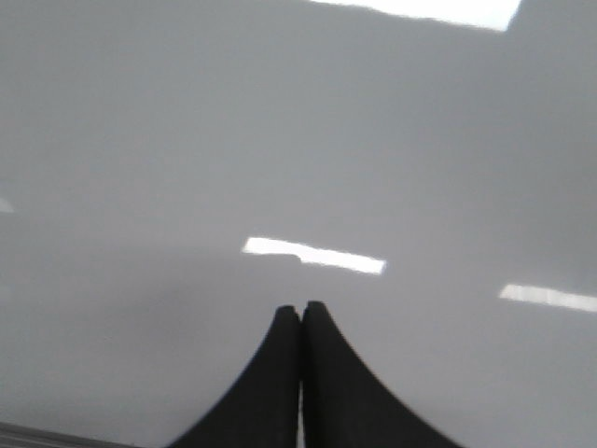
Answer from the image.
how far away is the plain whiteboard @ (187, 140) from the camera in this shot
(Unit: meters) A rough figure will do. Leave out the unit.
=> 0.20
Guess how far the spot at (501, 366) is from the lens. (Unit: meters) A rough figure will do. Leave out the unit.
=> 0.20
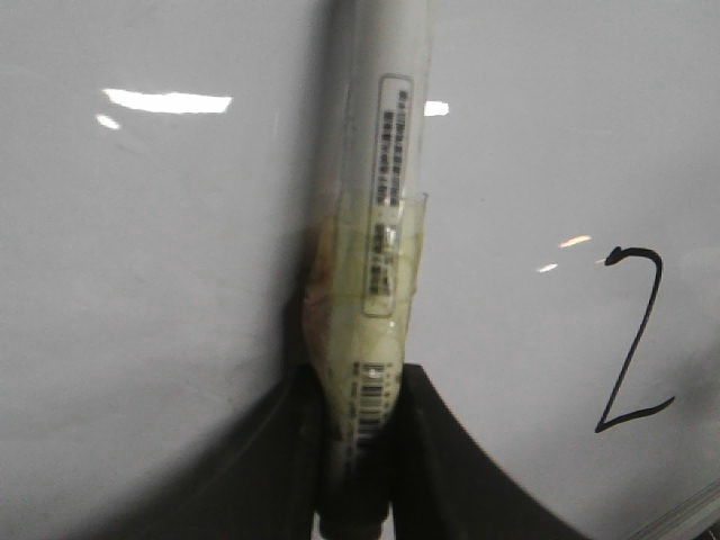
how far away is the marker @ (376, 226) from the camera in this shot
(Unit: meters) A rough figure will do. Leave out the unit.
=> 0.09
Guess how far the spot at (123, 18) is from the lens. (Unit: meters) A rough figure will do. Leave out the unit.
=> 0.08
